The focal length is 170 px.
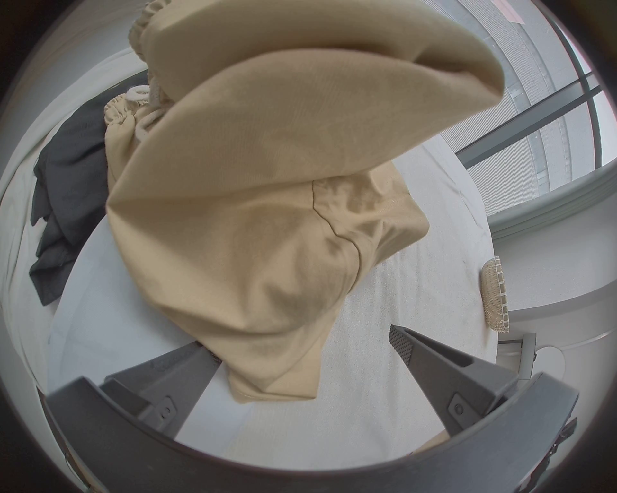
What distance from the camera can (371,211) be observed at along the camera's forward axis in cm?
12.4

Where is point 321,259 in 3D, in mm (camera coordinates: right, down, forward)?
(6, 6, 80)

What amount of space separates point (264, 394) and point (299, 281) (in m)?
0.07

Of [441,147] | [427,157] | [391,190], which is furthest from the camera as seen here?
[441,147]

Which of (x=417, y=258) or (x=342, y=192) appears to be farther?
(x=417, y=258)

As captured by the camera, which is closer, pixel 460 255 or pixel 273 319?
pixel 273 319

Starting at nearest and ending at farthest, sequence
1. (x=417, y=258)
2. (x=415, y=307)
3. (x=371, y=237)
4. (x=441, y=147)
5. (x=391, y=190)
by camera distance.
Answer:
1. (x=371, y=237)
2. (x=391, y=190)
3. (x=415, y=307)
4. (x=417, y=258)
5. (x=441, y=147)

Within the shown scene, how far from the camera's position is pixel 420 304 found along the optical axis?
0.707 ft

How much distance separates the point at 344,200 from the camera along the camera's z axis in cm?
12.0

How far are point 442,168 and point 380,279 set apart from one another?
21.55 inches

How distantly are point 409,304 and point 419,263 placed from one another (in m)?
0.07

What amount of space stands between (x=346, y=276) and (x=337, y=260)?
1.1cm

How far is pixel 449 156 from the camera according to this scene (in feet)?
2.08

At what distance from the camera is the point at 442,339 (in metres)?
0.23

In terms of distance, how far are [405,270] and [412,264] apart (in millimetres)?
24

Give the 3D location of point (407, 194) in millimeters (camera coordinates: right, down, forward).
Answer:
(102, -54, 151)

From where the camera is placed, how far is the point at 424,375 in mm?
51

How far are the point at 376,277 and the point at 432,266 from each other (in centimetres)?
15.4

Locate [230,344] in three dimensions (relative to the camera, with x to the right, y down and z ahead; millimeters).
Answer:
(-37, 47, 68)

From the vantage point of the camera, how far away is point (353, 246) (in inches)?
3.53

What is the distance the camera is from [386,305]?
0.18 meters

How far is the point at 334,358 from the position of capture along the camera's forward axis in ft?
0.46
